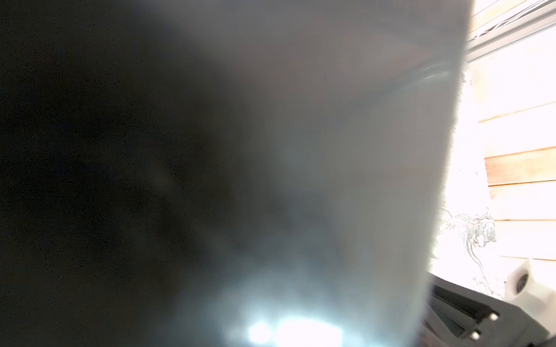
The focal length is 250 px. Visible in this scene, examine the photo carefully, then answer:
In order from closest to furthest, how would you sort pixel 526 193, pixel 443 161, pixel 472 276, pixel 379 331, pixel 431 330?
pixel 431 330, pixel 379 331, pixel 443 161, pixel 472 276, pixel 526 193

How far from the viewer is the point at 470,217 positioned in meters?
0.442

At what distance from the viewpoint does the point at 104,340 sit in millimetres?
148

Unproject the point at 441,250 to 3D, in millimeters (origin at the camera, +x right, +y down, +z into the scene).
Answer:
(243, 109, 379)

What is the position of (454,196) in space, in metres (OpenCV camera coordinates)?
(0.287, 0.036, 0.417)

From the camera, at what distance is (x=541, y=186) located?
0.475 metres

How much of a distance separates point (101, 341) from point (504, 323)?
253 mm

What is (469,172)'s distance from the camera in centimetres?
45.5

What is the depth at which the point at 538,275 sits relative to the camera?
0.203 meters

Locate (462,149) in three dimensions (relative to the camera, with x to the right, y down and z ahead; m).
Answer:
(0.320, -0.039, 0.448)

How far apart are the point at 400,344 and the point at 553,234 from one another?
1.974ft

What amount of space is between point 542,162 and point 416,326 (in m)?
0.462

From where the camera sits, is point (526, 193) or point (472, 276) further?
point (526, 193)

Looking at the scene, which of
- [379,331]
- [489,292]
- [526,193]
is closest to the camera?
[379,331]

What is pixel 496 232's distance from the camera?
53.0 centimetres

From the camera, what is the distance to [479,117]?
1.753 ft

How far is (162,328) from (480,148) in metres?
0.588

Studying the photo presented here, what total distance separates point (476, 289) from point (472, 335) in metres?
0.352

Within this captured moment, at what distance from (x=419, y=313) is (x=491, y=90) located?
1.594ft

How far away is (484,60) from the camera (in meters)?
0.517

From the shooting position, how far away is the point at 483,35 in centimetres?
49.3

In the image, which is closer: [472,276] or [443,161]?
[443,161]

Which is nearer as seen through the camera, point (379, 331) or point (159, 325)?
point (159, 325)
